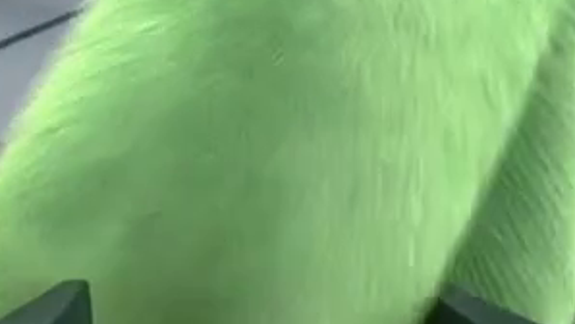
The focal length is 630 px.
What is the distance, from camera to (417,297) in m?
0.104

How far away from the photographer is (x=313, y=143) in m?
0.102

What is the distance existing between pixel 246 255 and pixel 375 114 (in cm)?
3.1

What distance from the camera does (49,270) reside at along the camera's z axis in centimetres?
10.2

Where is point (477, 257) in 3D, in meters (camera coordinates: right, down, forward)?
(0.032, 0.016, 0.111)

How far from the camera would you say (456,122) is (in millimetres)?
106

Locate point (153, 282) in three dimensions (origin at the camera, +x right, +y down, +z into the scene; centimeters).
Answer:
(-2.3, 2.1, 10.4)

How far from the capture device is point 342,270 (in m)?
0.102

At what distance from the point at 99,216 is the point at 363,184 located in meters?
0.044

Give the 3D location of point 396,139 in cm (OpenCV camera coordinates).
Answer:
(1.7, -0.3, 10.3)

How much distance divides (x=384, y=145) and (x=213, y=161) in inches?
1.08

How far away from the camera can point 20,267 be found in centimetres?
10.1

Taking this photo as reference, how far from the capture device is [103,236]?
0.337 ft

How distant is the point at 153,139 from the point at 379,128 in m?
0.036

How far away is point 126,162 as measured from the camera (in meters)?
0.102

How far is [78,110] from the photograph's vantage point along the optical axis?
0.102m

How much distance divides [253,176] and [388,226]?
0.91 inches
